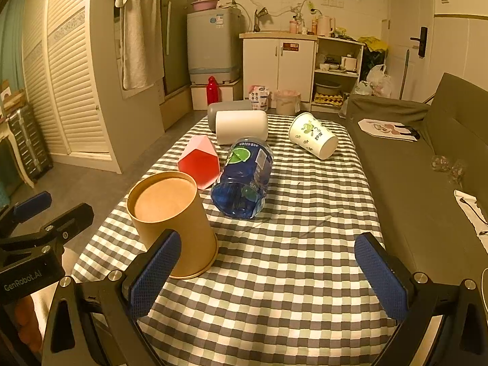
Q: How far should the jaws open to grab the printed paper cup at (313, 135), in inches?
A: 2.2 inches
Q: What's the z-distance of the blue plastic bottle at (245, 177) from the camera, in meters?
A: 0.239 meters
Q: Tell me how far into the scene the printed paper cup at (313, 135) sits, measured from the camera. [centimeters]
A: 37.3 centimeters
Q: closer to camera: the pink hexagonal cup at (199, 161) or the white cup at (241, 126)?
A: the pink hexagonal cup
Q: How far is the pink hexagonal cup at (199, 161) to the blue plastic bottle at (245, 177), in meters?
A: 0.093 meters
